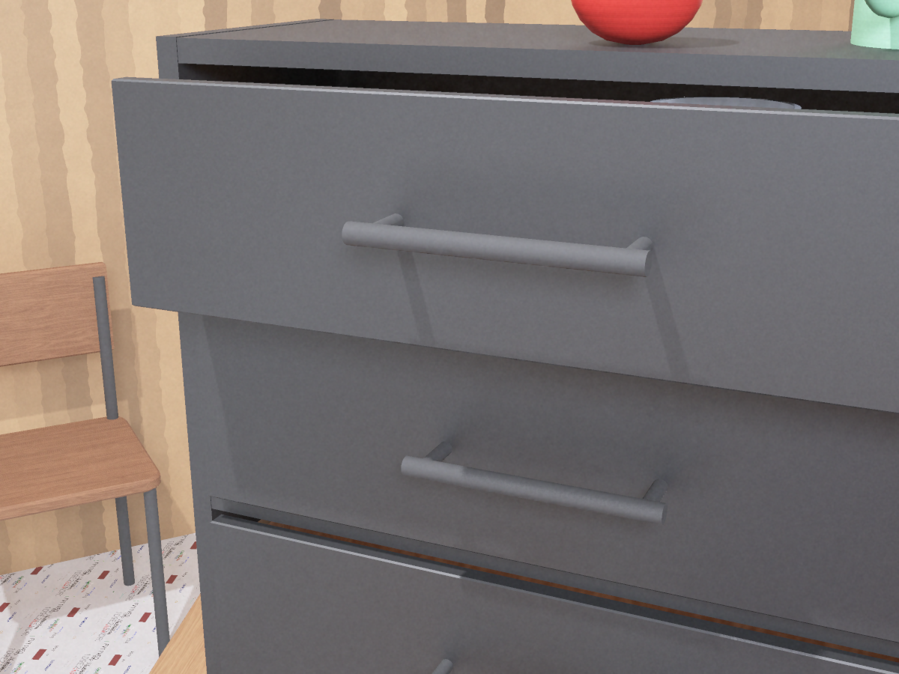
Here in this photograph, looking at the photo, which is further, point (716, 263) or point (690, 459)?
point (690, 459)

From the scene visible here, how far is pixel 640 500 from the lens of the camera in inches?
22.88

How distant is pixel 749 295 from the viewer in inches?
19.89

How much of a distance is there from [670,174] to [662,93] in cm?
25.4

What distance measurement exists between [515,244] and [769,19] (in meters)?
3.488

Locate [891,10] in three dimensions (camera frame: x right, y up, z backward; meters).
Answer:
(0.206, 0.152, -0.552)

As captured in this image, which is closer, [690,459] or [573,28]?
[690,459]

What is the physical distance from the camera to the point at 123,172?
62.5 centimetres

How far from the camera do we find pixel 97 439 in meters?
2.784

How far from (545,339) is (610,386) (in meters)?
0.070

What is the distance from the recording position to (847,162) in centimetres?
47.3

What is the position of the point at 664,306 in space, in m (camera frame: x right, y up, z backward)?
(0.095, 0.013, -0.522)

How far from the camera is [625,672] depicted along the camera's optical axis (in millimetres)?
650

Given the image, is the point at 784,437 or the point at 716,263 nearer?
the point at 716,263

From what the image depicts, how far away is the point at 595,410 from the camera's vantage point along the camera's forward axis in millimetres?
612

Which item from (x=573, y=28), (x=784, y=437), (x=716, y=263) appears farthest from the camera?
(x=573, y=28)

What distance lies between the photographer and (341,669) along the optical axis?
0.735 metres

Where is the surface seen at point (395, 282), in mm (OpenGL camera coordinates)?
(-26, 26, -575)

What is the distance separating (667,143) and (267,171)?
202 mm

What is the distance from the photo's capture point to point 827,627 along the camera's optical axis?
60.6cm

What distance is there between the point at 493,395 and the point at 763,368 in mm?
167

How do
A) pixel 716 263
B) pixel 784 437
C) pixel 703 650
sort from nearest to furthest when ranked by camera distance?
pixel 716 263 → pixel 784 437 → pixel 703 650

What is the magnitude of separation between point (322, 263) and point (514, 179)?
11.3cm
